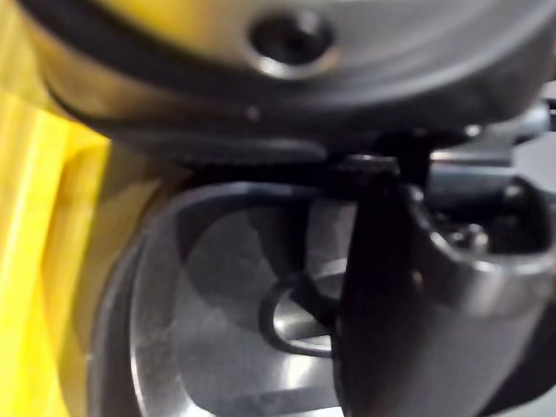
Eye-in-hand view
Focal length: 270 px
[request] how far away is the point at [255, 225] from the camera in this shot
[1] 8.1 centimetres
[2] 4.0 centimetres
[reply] 1
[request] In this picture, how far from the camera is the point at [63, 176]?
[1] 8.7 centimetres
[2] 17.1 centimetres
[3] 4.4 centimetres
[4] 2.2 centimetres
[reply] 1
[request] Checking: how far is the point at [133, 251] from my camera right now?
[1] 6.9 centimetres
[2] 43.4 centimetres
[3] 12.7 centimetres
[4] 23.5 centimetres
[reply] 1
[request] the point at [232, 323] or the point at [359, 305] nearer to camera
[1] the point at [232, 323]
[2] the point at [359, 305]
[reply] 2
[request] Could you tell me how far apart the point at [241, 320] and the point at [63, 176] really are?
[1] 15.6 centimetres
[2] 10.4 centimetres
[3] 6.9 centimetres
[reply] 3
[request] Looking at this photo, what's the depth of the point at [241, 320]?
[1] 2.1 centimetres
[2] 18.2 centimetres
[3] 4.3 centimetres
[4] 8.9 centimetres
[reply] 4
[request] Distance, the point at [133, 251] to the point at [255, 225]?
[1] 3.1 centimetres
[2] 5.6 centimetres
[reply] 1
